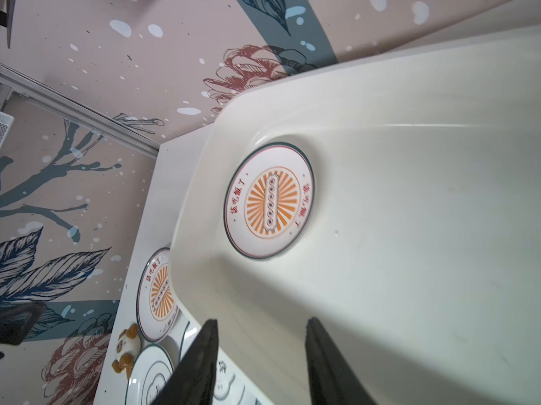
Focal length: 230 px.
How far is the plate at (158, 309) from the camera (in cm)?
49.5
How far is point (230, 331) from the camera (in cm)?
28.7
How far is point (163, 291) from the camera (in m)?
0.501
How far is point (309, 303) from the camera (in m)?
0.295
